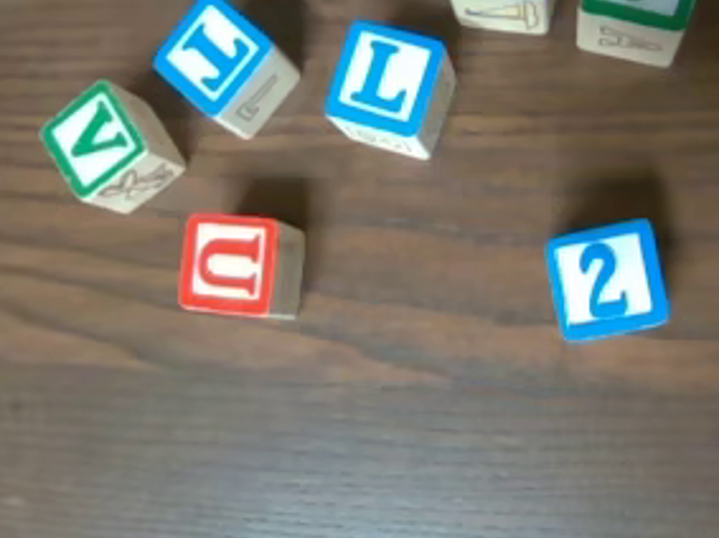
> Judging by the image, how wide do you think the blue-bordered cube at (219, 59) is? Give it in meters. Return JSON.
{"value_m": 0.039}
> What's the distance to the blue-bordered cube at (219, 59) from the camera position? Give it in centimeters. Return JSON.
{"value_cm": 25.6}
